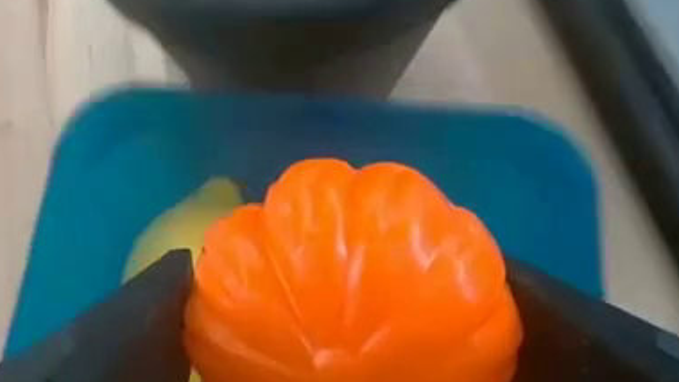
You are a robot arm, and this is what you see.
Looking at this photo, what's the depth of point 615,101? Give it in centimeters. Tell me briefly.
Roughly 21.2 centimeters from the viewpoint.
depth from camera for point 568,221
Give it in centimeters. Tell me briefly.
Depth: 14.8 centimeters.
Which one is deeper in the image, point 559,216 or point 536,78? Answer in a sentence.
That would be point 536,78.
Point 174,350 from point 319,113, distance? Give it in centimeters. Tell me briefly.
Close to 8.0 centimeters.
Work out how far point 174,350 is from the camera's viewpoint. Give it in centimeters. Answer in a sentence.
Its depth is about 8.4 centimeters.
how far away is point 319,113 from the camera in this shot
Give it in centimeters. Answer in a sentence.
That's 14.8 centimeters.
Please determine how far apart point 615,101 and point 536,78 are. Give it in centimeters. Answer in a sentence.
The distance is about 2.8 centimeters.
